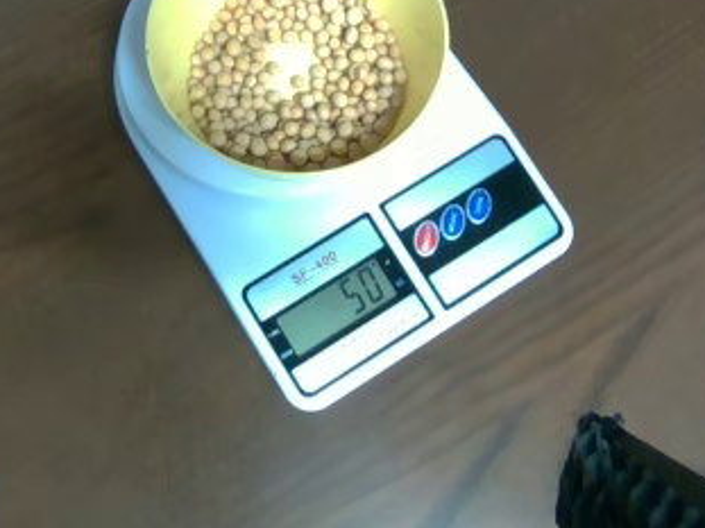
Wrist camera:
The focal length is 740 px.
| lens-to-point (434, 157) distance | 34.2 cm |
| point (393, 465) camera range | 33.1 cm |
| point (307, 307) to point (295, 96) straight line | 9.1 cm |
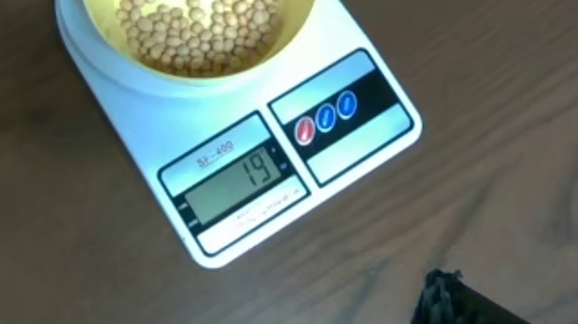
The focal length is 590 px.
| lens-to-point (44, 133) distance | 33.0 cm |
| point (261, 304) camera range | 33.2 cm |
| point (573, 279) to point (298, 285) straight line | 15.3 cm |
